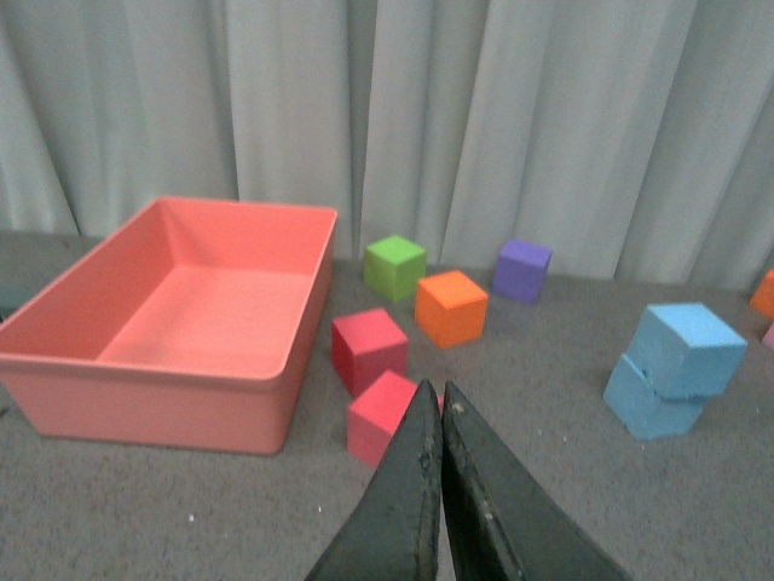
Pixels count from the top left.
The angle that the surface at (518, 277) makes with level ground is 89°.
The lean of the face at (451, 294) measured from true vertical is 89°.
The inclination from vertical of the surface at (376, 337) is 90°.
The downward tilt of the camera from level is 32°.
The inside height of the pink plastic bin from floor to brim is 10.0 centimeters.
